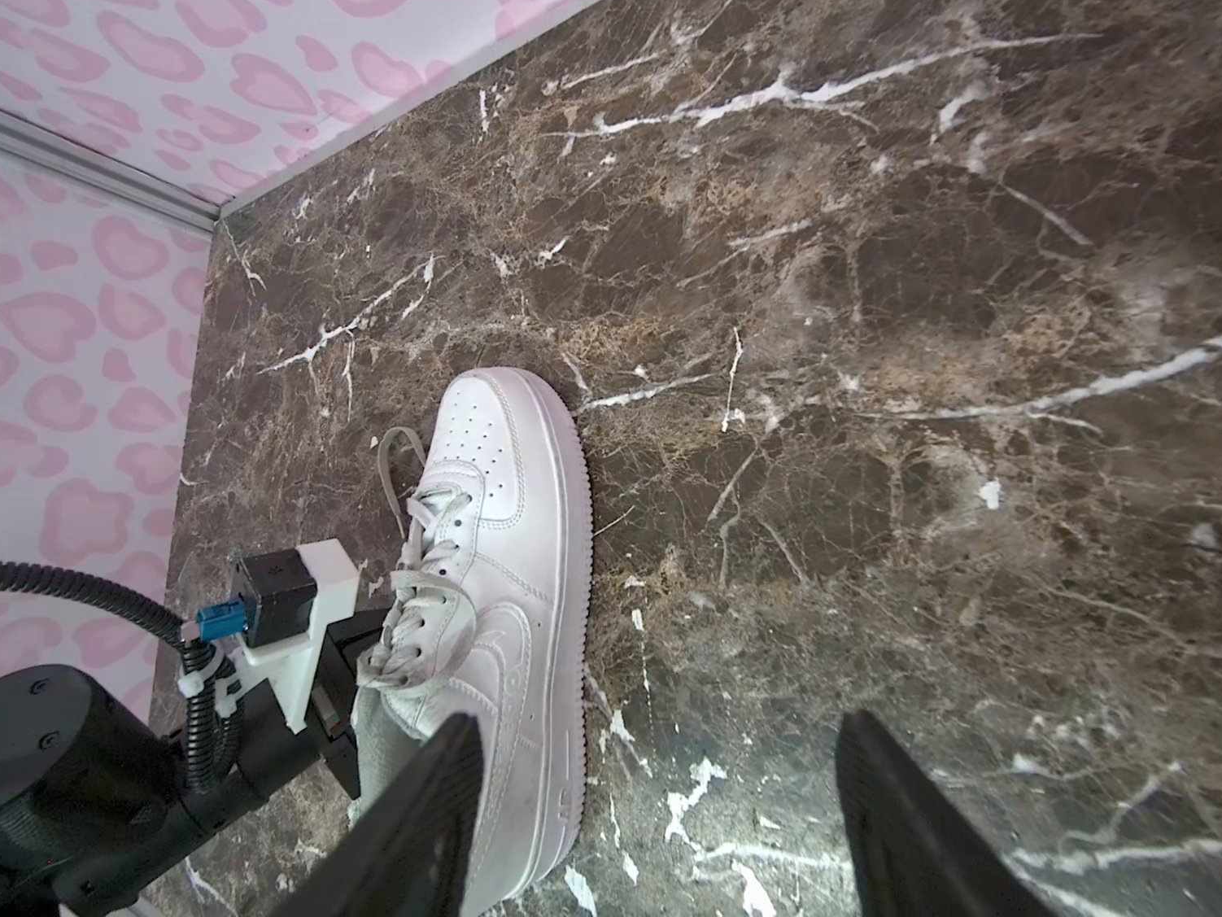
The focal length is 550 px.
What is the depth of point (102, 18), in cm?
46.6
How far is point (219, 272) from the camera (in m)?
0.66
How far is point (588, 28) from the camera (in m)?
0.40
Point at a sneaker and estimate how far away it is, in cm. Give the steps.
Position in the image: (477, 650)
Edge pixels: (381, 639), (583, 645)
Size in the image = sqrt((583 - 381)**2 + (645 - 639)**2) = 202 px
Actual size ~ 10.9 cm
Distance from the camera = focal length * actual size / size in the image = 550 * 10.9 / 202 = 29.7 cm
